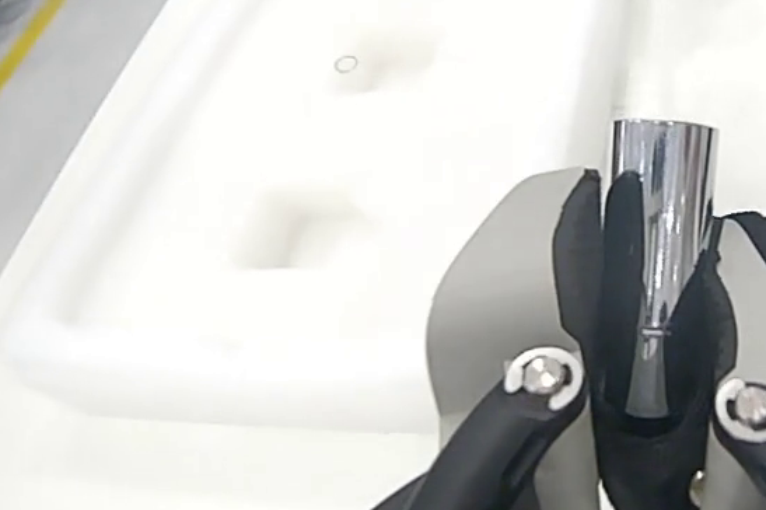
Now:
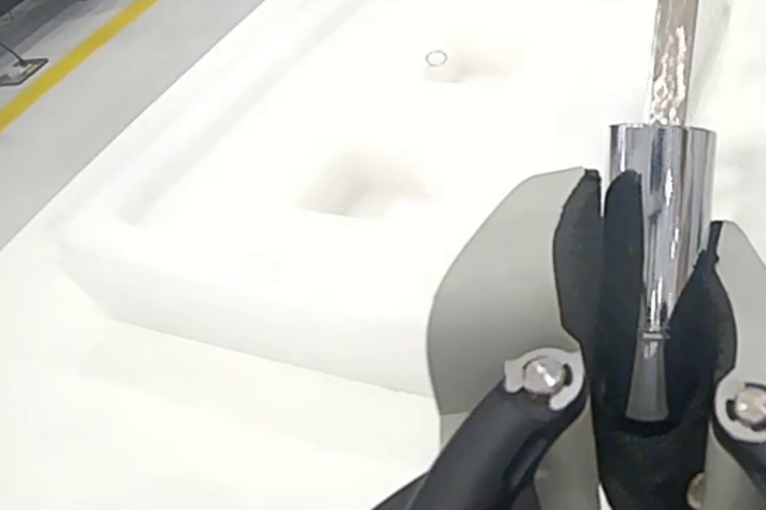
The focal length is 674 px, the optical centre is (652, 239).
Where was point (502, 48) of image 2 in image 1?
[413, 35]
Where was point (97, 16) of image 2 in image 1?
out of view
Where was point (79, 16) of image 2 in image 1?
out of view
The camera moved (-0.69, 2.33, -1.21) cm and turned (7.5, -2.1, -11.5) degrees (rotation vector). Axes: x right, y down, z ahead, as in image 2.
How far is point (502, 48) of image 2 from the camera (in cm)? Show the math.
Match in image 1: (413, 35)
Lens distortion: small
With the camera's turn undone = (413, 35) rotated by (-7.5, 2.1, 11.5) degrees = (483, 91)
Disparity in y = 91 - 48 = 43 px
Pixels from centre = 91 - 239 = -148 px
Depth = (focal length * move down - pixels from centre * move ahead) / disparity = (674 * 2.33 - (-148) * (-1.21)) / 43 = (1570.42 - 179.08) / 43 = 1391.34 / 43 = 32.4 cm
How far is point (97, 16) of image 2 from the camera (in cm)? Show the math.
Match in image 1: out of view, so can't triangulate
Depth ~ 192.6 cm
